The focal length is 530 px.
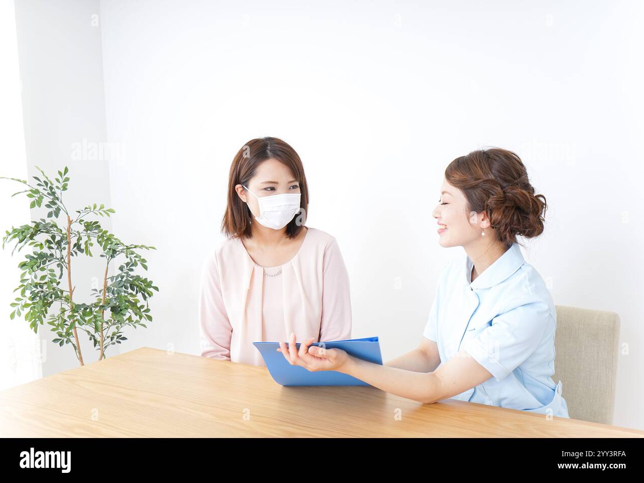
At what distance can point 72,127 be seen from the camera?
11.1 ft

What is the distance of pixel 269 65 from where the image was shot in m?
3.02

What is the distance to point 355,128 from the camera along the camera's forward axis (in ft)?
9.19

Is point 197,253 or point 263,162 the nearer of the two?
point 263,162

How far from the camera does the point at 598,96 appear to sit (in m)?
2.20

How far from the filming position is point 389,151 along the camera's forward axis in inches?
107

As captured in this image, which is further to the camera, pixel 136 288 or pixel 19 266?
pixel 136 288

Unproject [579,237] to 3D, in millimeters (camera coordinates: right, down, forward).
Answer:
(1104, -16, 2289)

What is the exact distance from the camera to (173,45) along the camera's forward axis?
3.34 metres

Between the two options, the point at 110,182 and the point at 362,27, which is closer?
the point at 362,27

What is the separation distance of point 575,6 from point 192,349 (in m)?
2.85

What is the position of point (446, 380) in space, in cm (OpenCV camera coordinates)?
(30, 34, 131)

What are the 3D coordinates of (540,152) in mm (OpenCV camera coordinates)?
(956, -388, 2340)

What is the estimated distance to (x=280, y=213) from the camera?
2.02 meters

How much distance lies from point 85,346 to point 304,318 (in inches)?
84.5

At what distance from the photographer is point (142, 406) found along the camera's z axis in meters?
1.31

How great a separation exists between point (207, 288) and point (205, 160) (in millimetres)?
1439

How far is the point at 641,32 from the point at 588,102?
1.00 feet

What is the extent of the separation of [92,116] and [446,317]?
9.42 feet

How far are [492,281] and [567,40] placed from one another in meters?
1.31

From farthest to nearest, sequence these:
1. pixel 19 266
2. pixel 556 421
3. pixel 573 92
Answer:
pixel 19 266 → pixel 573 92 → pixel 556 421

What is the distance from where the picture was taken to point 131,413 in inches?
50.5

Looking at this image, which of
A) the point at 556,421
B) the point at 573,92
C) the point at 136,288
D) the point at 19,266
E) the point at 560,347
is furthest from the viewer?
the point at 136,288
